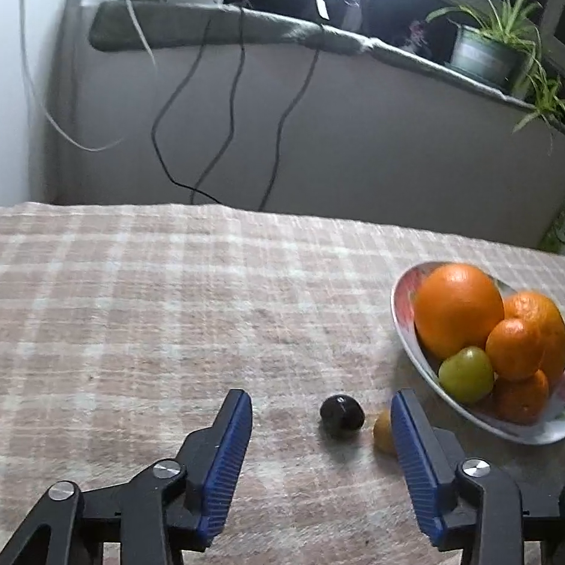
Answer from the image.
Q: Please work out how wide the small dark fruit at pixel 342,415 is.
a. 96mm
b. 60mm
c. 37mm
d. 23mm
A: d. 23mm
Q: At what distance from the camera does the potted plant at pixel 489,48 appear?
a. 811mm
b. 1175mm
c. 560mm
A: c. 560mm
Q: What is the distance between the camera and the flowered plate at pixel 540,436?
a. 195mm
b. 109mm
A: a. 195mm
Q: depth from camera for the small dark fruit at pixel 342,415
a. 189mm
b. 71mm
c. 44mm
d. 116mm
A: a. 189mm
